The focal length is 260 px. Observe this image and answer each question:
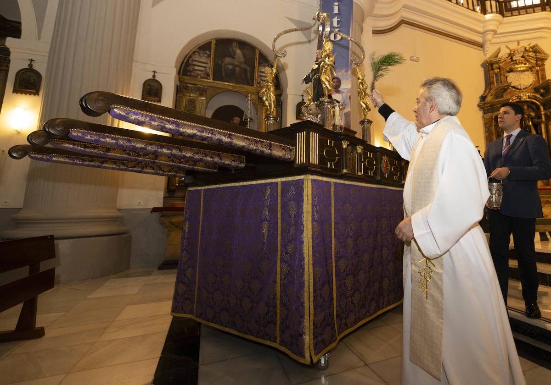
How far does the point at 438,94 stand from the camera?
1404 mm

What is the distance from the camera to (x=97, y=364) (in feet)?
5.57

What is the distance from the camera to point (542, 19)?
8820 millimetres

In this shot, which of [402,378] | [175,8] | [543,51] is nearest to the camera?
[402,378]

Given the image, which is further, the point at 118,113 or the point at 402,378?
the point at 402,378

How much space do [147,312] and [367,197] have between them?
2.45 meters

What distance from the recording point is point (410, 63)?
8188mm

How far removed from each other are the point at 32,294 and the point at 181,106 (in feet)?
16.7

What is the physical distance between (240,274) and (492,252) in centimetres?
223

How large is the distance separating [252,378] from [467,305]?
1.24 m

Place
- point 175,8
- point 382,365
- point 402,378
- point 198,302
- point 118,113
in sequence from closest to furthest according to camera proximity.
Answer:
point 118,113 → point 402,378 → point 382,365 → point 198,302 → point 175,8

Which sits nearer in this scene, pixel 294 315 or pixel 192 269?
pixel 294 315

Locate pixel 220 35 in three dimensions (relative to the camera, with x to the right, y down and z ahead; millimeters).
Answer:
(-1392, -3945, 6508)

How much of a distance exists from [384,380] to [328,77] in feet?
7.17

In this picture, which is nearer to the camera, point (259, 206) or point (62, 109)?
point (259, 206)

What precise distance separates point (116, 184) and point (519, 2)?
14.5 meters

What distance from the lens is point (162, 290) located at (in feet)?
11.2

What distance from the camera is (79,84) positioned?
4.05m

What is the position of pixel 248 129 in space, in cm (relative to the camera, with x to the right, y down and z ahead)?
(-16, -38, 156)

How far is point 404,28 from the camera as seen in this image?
8.34 meters

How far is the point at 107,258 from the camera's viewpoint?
160 inches

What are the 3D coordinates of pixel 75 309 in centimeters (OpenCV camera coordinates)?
(-205, 120, 265)

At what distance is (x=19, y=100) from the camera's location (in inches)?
202
